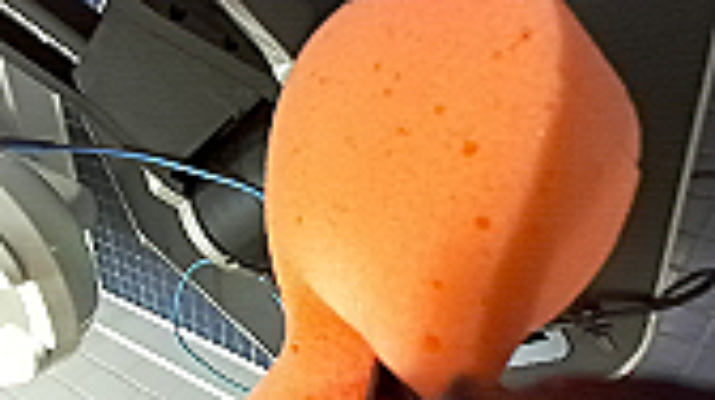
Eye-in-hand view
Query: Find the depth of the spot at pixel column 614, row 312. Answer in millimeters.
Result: About 238 mm.
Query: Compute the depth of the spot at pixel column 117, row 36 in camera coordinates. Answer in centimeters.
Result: About 20.4 cm.
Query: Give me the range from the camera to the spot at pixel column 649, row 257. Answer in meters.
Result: About 0.231 m.
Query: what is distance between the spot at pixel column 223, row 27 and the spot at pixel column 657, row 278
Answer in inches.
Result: About 11.9 in.
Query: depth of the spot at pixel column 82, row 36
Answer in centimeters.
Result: About 24.5 cm.
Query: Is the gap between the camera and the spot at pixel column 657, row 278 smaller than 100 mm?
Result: No.
